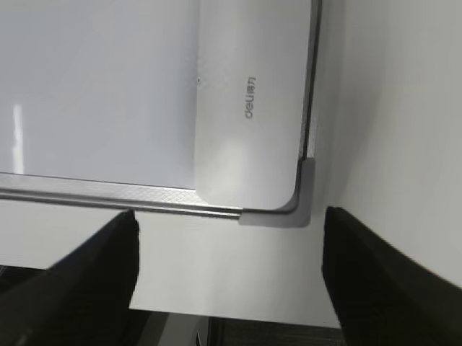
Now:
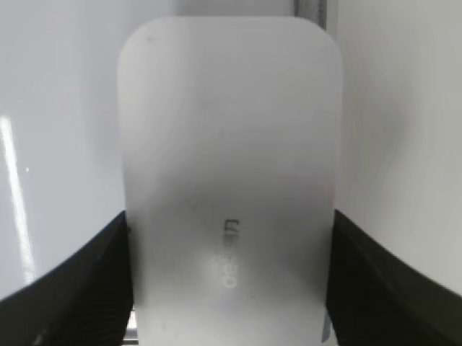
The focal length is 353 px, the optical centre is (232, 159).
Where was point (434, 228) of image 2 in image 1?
[402, 149]
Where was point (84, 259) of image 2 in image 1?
on the gripper
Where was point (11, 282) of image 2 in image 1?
[62, 157]
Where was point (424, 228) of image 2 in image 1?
[393, 149]
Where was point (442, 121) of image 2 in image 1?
[415, 62]
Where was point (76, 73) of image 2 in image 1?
out of view
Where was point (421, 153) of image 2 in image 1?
[397, 86]
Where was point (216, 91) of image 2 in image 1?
out of view
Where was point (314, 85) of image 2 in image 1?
out of view
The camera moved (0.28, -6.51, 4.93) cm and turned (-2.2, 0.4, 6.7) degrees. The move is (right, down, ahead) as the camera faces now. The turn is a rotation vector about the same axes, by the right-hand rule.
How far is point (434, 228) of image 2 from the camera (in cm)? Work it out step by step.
Match in image 1: (402, 149)
Lens distortion: small
Corrected for the turn = (402, 149) rotated by (2.2, -0.4, -6.7) degrees = (396, 116)
Disparity in y = 116 - 228 = -112 px
Pixels from centre = 116 - 159 = -43 px
Depth = (focal length · move down - pixels from centre · move ahead) / disparity = (353 · (-6.51) - (-43) · 4.93) / (-112) = (-2298.03 - (-211.99)) / (-112) = -2086.04 / (-112) = 18.6 cm
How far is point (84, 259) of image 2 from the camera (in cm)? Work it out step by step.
Match in image 1: it moves with the camera, so can't triangulate
Estimated depth ≈ 8.7 cm
